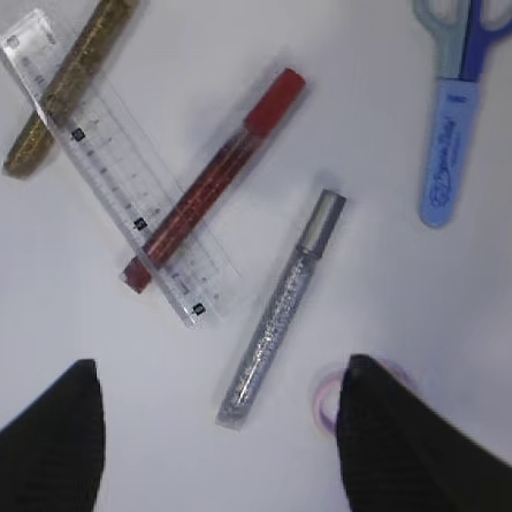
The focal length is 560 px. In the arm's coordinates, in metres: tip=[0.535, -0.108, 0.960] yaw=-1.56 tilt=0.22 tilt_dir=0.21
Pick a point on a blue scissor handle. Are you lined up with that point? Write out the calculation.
Blue scissor handle: pixel (481, 39)
Spot straight below the gripper: (226, 234)
Error right in the picture ≈ 0.118 m
Error up in the picture ≈ 0.092 m
Picture right, in the arm's axes = (cos(yaw), sin(yaw)) = (cos(-1.56), sin(-1.56)) = (0.011, -1.000)
Picture up, in the arm's axes = (-sin(yaw), cos(yaw)) = (1.000, 0.011)
Move = error right · picture right + error up · picture up = 0.118 · (0.011, -1.000) + 0.092 · (1.000, 0.011) = (0.093, -0.117) m
Goal = tip + move = (0.535, -0.108) + (0.093, -0.117) = (0.628, -0.225) m
Distance to move = √(0.093² + (-0.117)²) = 0.149 m
Lined up (within 0.02 m)? 0.149 ≥ 0.02, so no
